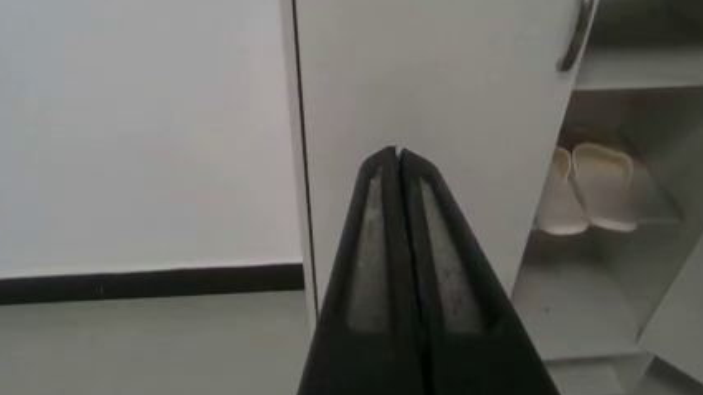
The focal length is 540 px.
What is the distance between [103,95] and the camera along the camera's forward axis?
33.33 inches

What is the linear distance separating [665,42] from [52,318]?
1.191 meters

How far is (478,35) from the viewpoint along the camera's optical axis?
0.489m

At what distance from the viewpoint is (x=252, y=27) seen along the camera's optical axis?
2.596ft

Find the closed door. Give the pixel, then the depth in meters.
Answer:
(439, 68), 0.506 meters

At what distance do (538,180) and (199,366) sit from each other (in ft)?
2.428

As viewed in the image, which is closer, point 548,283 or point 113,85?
point 113,85

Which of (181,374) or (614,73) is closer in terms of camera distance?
(614,73)

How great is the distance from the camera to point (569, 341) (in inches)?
36.32

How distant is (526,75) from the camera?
522 millimetres

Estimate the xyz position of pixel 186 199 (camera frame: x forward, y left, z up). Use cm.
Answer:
(99.4, 30.1, -0.3)

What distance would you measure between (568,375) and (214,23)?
2.854 ft

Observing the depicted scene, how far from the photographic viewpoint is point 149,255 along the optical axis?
1.079 metres

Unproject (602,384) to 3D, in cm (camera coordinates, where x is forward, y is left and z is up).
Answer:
(102.0, -47.2, -35.1)

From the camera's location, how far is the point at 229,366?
1.041m

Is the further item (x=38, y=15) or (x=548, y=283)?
(x=548, y=283)

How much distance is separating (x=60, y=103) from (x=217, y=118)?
242mm

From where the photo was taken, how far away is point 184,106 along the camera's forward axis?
2.851 feet
